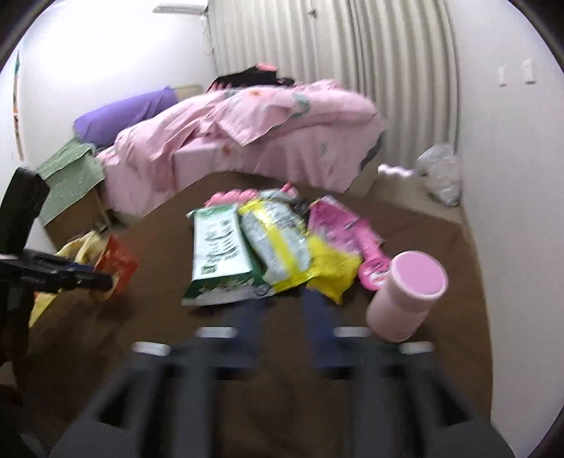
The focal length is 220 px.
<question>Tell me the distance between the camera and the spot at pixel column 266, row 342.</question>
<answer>6.7 inches</answer>
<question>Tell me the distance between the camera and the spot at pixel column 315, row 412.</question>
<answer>4.7 inches</answer>
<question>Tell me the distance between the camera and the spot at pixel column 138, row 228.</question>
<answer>12.1 inches</answer>
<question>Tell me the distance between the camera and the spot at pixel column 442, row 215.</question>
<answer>46.0 inches</answer>
